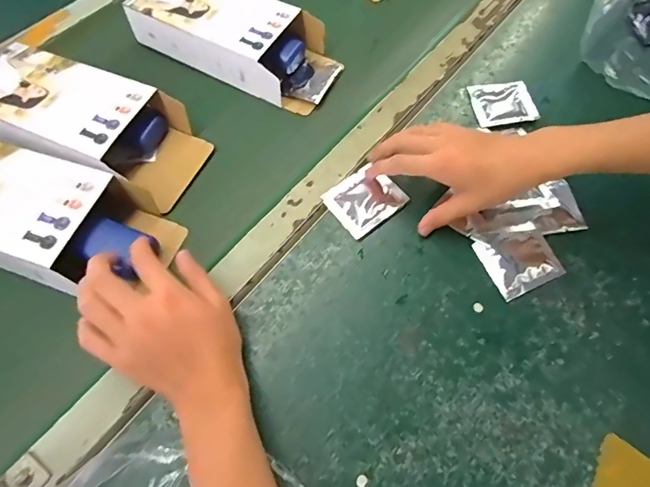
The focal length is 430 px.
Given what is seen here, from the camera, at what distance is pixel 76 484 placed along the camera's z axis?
0.352 m

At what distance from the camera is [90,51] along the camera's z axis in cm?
57.9

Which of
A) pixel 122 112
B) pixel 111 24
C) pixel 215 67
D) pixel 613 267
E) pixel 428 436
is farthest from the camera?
pixel 111 24

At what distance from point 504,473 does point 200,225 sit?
1.696 ft

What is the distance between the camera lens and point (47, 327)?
0.510m

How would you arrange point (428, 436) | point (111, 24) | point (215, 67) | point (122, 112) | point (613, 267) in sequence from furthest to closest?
point (111, 24) → point (215, 67) → point (122, 112) → point (613, 267) → point (428, 436)

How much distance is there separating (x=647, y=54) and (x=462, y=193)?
14.36 inches

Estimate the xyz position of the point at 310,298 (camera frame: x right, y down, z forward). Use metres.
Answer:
(-0.011, 0.050, 0.404)

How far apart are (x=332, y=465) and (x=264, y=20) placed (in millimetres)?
463

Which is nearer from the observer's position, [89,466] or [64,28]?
[89,466]

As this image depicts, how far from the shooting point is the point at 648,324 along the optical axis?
1.199ft

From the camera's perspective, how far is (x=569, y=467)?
1.091 ft

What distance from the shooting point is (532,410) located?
349 mm

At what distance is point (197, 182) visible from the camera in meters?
0.671

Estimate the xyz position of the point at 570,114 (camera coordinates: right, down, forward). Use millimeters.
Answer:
(291, -152, 466)

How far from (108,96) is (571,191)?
489 millimetres

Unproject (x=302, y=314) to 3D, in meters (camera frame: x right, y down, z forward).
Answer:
(-0.018, 0.063, 0.398)

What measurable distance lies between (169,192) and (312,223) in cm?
15.5

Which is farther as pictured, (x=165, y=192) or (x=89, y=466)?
(x=165, y=192)

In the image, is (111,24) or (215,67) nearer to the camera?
(215,67)

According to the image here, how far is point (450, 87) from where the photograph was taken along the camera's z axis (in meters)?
0.493

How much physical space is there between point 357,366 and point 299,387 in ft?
0.168

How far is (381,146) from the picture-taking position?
42.9cm
